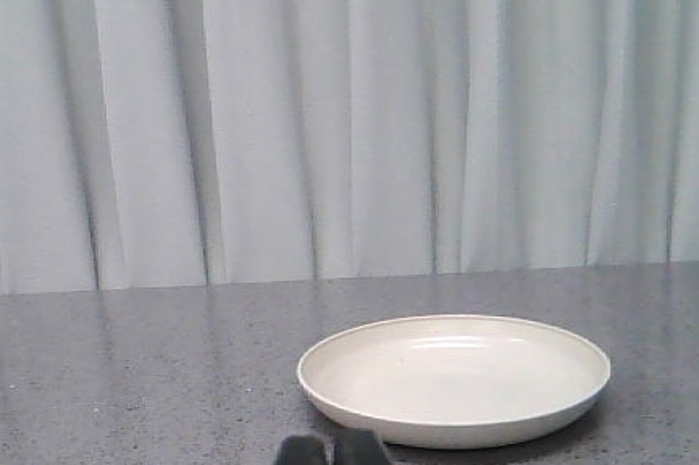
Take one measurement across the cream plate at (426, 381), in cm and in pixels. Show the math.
True size ≈ 18.7 cm
Edges: (301, 381), (606, 381)
Size in the image = 606 - 301 = 305 px
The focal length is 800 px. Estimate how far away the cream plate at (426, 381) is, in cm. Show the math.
Depth = focal length × true size / size in the image = 800 × 18.7 / 305 = 49.0 cm
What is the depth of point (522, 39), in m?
0.795
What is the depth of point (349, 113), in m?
0.826
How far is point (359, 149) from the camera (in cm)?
82.5
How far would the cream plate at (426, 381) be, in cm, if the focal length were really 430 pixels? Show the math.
Depth = focal length × true size / size in the image = 430 × 18.7 / 305 = 26.4 cm
